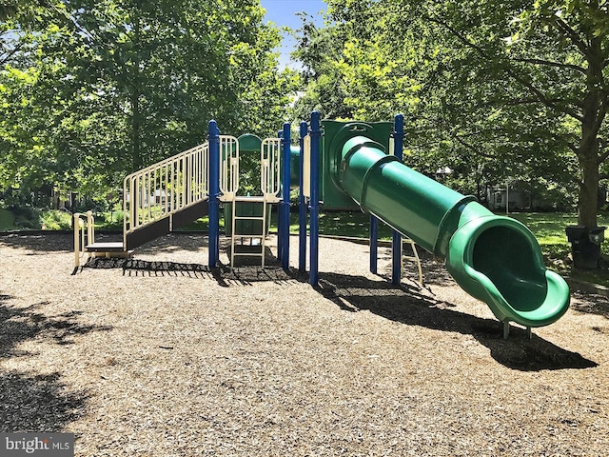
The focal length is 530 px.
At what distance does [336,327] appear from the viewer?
6.04 metres

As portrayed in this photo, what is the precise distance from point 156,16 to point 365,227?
1157 centimetres

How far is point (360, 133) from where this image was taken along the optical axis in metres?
8.73

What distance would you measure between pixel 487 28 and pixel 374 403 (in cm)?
1051

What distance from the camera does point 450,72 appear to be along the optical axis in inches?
477

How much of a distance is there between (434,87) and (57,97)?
11653mm

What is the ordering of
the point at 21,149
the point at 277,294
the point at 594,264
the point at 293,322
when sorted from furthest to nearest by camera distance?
the point at 21,149, the point at 594,264, the point at 277,294, the point at 293,322

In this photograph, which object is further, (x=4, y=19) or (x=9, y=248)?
(x=9, y=248)

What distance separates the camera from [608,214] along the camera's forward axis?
27.6m

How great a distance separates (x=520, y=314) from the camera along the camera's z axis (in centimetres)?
526

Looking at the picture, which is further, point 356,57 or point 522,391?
point 356,57

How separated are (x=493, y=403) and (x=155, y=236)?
7.91 metres

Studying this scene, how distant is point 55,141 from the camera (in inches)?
658

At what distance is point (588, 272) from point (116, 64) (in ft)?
47.6

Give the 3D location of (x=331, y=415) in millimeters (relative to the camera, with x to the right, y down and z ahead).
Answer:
(189, 1302, 3660)

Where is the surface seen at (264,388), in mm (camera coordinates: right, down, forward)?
(-317, 1257, 4121)

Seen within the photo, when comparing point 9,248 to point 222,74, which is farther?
point 222,74

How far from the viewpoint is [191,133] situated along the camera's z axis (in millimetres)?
18000

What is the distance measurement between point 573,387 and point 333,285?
15.4 feet

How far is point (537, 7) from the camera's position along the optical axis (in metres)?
6.93

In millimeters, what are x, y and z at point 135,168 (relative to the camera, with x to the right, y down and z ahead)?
(-5662, -2025, 17625)

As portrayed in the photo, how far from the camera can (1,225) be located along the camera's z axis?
23125 millimetres

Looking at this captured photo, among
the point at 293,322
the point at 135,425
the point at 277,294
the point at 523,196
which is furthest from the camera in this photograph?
the point at 523,196
